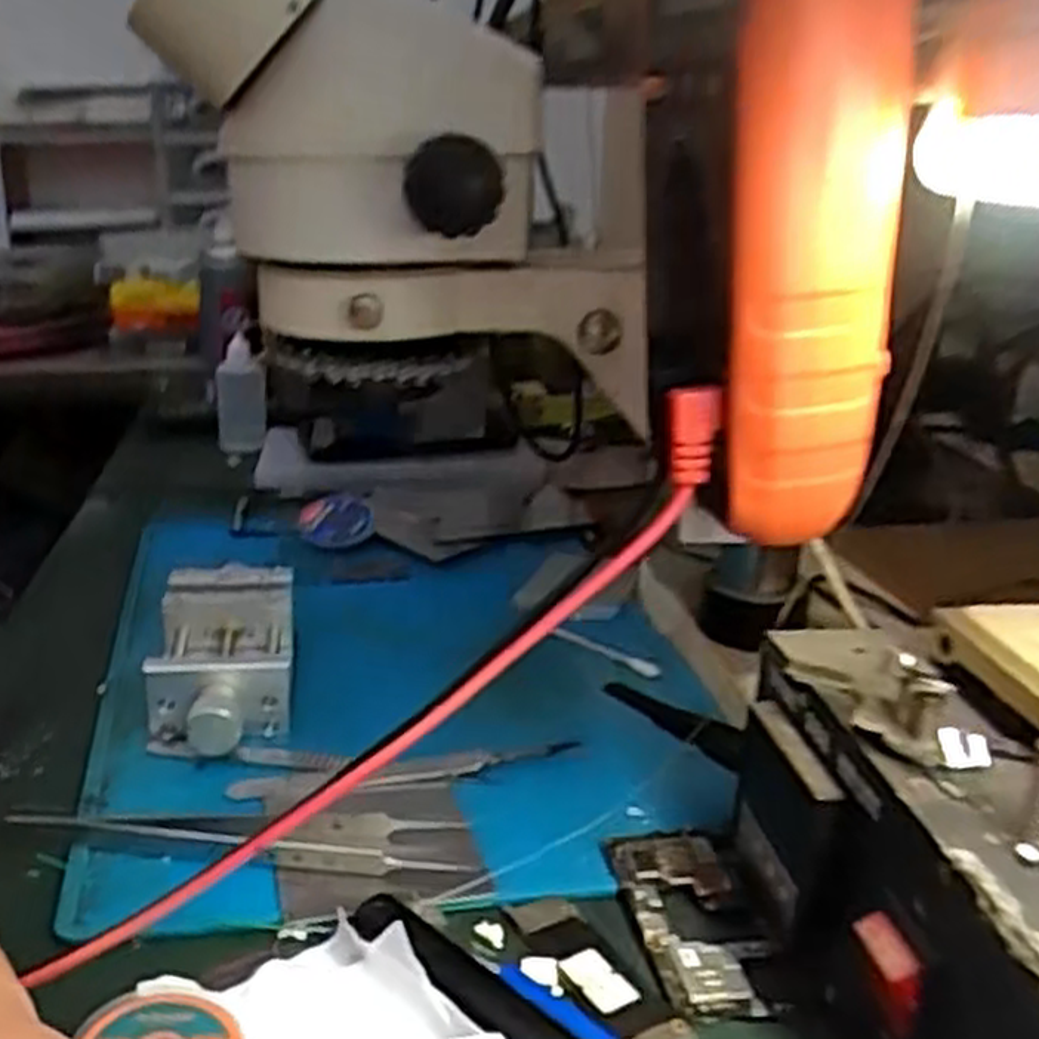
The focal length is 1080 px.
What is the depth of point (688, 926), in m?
0.318
